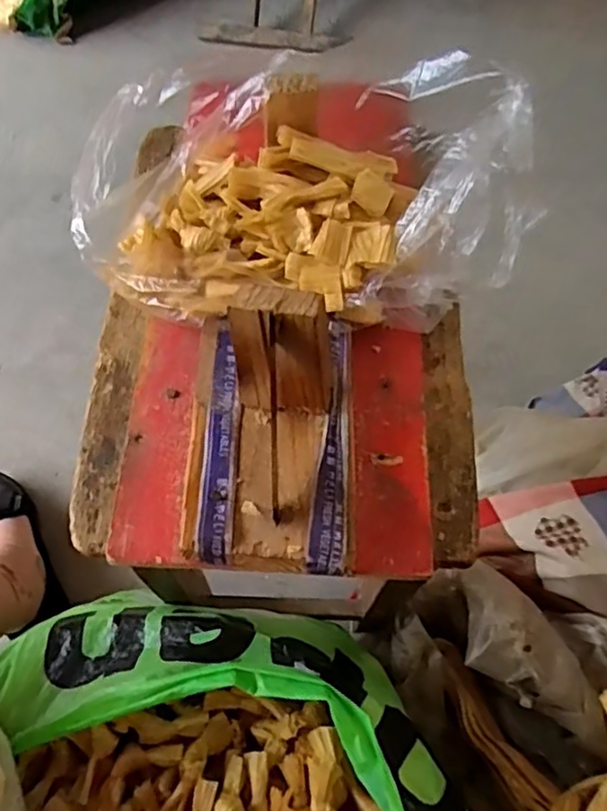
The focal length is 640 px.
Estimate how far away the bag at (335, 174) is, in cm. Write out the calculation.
Opposite edges: (73, 213), (545, 213)
True size ≈ 28.6 cm
Size in pixels = 545 - 73 = 472 px
Distance = focal length × true size / size in pixels = 640 × 28.6 / 472 = 38.8 cm
